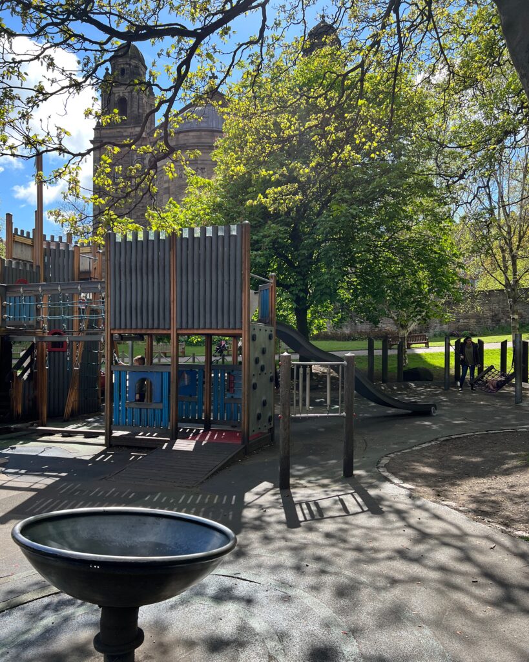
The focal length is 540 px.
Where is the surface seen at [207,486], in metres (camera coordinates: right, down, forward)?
(-0.91, 2.45, 8.57)

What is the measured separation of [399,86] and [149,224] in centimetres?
3742

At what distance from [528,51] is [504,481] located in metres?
5.76

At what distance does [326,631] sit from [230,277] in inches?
316

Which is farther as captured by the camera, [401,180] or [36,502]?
[401,180]

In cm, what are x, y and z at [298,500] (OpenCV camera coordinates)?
(47, 238, 766)

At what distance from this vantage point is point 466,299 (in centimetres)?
3375

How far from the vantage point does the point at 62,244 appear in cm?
1625

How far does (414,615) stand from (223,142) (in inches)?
856

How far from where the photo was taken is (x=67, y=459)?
10734 millimetres

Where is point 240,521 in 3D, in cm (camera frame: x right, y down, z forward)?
(-30, 238, 681)

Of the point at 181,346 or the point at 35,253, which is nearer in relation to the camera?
the point at 35,253

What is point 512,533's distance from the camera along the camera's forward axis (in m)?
6.05

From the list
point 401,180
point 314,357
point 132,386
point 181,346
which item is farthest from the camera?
point 181,346

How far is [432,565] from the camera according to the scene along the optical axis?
17.5 feet

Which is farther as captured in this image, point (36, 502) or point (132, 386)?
point (132, 386)

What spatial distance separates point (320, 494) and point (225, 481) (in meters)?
1.75

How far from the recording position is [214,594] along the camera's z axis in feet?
15.6

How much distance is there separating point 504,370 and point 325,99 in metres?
13.3

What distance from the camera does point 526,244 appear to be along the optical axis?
86.9 ft

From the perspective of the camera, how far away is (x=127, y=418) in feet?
39.4

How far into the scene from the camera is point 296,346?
15484mm

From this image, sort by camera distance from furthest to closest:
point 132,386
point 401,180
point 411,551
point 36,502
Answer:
1. point 401,180
2. point 132,386
3. point 36,502
4. point 411,551
